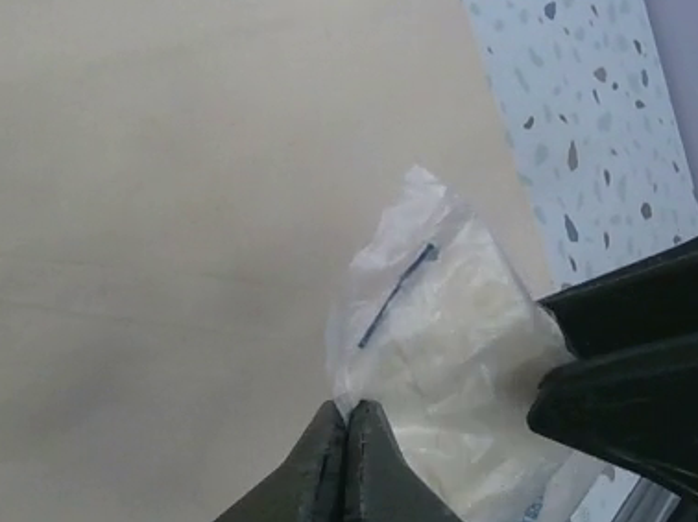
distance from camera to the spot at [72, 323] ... 241 mm
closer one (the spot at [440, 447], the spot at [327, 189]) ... The spot at [440, 447]
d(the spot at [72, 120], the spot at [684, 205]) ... 536 mm
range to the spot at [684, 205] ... 619 mm
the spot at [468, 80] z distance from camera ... 413 mm
